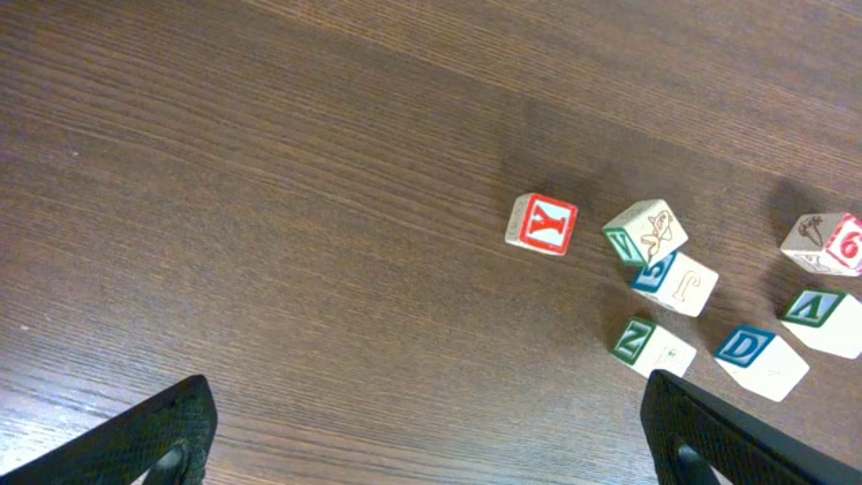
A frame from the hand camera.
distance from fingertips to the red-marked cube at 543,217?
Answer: Approximately 179 millimetres
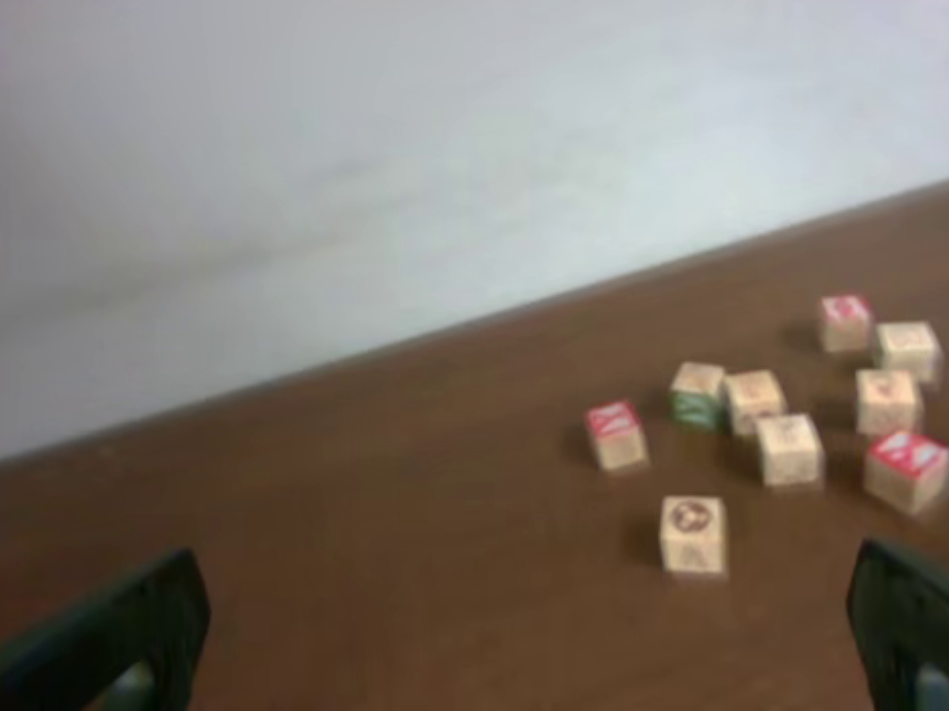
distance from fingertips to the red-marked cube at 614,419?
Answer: Approximately 348 millimetres
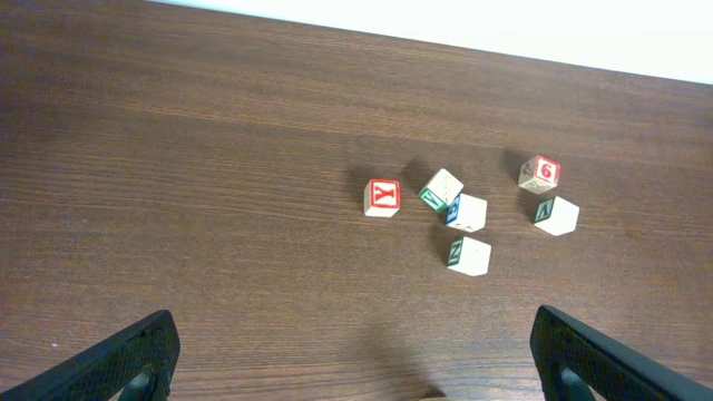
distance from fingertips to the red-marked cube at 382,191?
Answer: Approximately 274 millimetres
